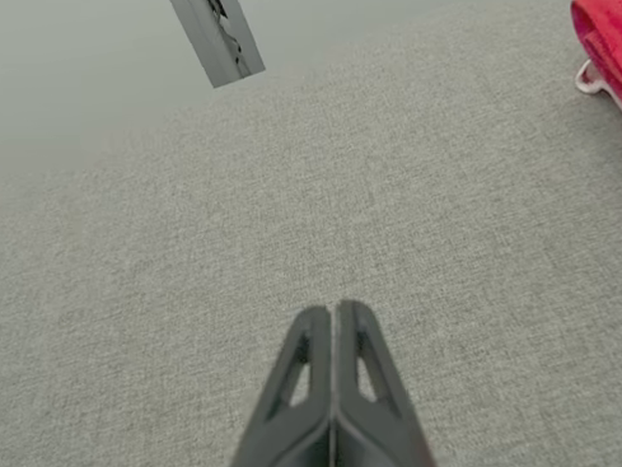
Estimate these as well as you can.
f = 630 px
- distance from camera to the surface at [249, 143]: 329 millimeters
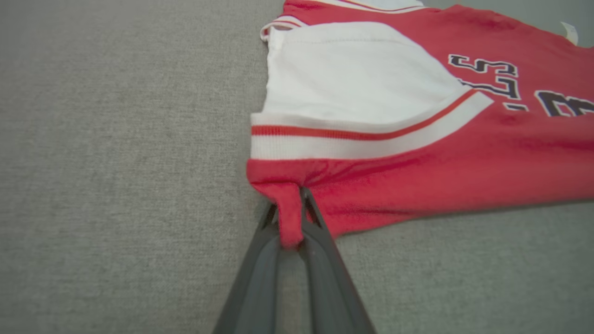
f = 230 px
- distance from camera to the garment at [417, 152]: 118 millimeters
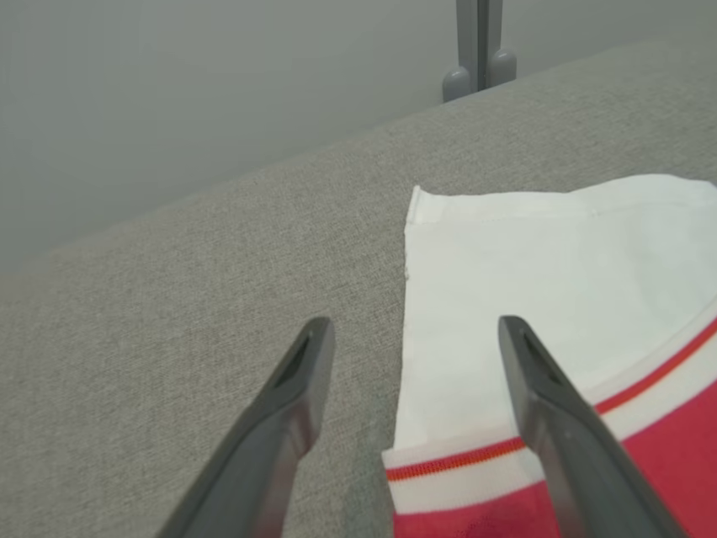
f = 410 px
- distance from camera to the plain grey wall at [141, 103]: 458 millimeters
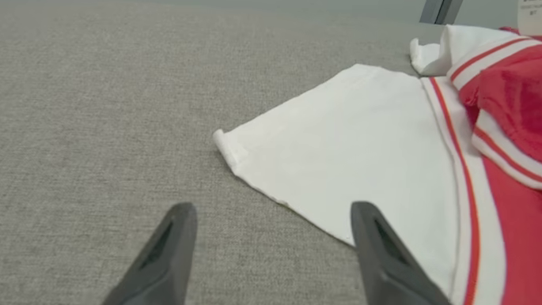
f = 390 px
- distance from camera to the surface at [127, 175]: 179 millimeters
